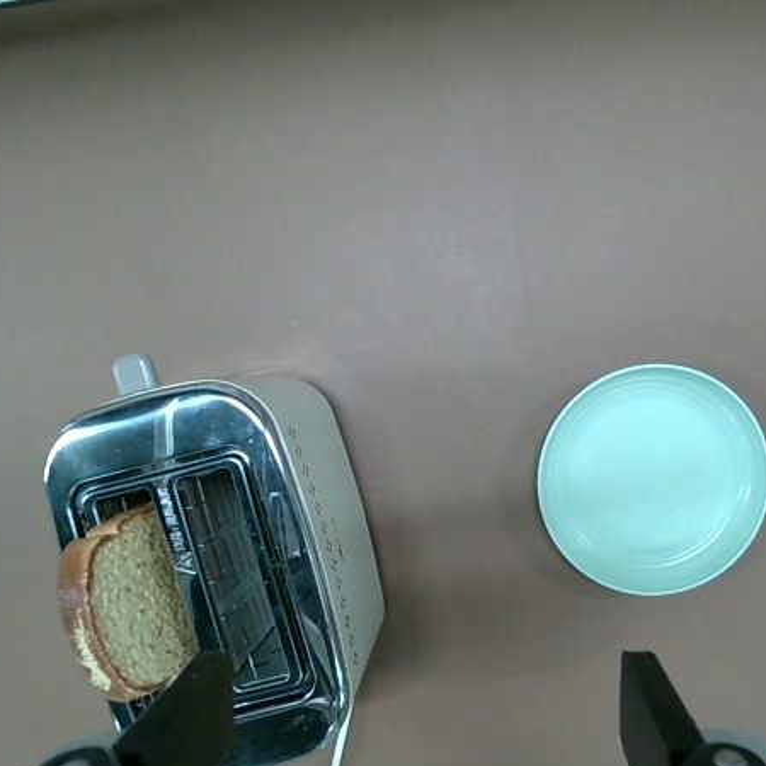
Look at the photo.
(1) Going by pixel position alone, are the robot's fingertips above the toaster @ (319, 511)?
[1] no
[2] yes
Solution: [1]
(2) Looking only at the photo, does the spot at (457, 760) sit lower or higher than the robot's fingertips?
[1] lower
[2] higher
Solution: [1]
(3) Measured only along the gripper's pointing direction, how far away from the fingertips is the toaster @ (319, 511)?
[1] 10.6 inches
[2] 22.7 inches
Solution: [1]
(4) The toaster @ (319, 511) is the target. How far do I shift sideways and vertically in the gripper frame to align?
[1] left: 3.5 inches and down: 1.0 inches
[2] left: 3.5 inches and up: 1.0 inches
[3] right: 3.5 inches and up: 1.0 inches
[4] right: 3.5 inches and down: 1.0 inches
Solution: [1]
